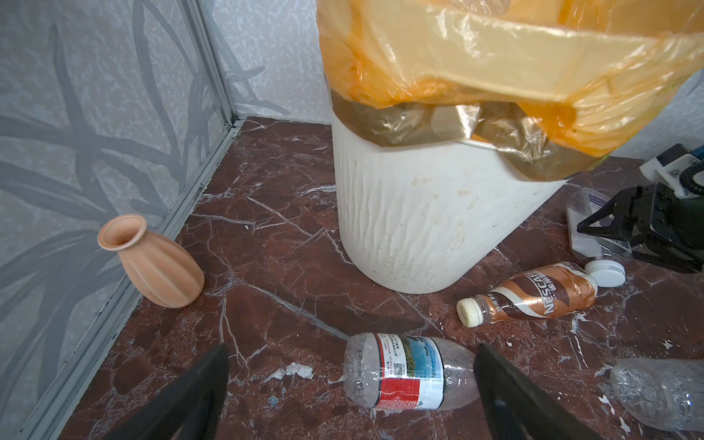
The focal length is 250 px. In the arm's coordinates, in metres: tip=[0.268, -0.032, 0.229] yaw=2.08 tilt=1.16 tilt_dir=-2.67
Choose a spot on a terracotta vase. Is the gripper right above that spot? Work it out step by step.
Terracotta vase: pixel (162, 269)
Going straight down, the gripper lands at: (333, 411)
Gap right in the picture ≈ -0.185 m
Gap up in the picture ≈ 0.109 m
Picture right, in the arm's axes = (cos(yaw), sin(yaw)) = (cos(2.08), sin(2.08)) = (-0.487, 0.873)
Picture up, in the arm's axes = (-sin(yaw), cos(yaw)) = (-0.873, -0.487)
Move = gap right * picture right + gap up * picture up = -0.185 * (-0.487, 0.873) + 0.109 * (-0.873, -0.487) = (-0.005, -0.215) m
New position = tip + move = (0.268, -0.032) + (-0.005, -0.215) = (0.263, -0.247) m
Distance to move = sqrt((-0.005)^2 + (-0.215)^2) = 0.215 m
Lined up (within 0.02 m)? 0.215 >= 0.02, so no
